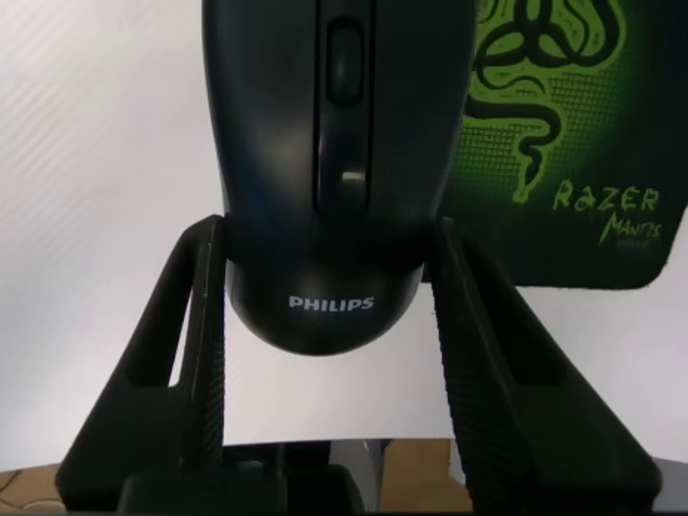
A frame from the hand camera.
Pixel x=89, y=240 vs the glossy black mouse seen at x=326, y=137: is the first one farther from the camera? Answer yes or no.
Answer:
yes
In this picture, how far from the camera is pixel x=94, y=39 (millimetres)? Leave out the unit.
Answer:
214
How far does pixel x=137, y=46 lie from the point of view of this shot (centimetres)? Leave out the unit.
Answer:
22.0
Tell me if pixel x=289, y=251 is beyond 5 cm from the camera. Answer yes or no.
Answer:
yes
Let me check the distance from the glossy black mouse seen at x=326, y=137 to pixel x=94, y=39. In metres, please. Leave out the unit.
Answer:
0.181
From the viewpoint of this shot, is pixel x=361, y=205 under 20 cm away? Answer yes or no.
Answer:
yes
